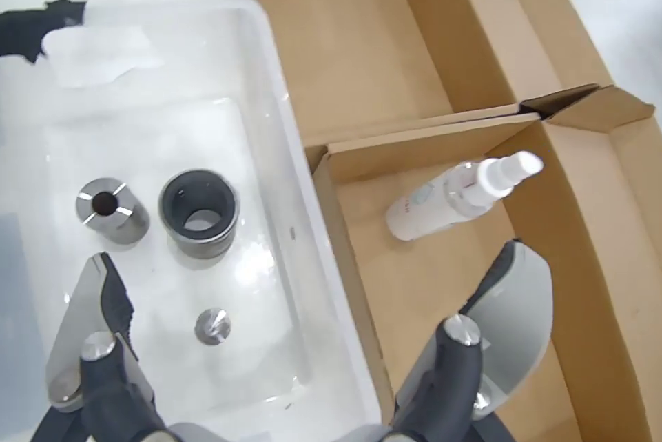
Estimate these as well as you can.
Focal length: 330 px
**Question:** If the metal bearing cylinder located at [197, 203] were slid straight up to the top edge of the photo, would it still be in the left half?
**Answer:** yes

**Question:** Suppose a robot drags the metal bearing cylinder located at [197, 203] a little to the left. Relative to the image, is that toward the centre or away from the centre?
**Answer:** away from the centre

